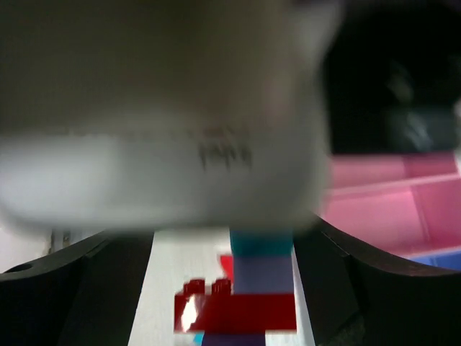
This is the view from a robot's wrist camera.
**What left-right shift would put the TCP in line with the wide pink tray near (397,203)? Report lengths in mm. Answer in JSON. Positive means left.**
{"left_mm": -218}

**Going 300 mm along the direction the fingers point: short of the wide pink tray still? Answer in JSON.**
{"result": false}

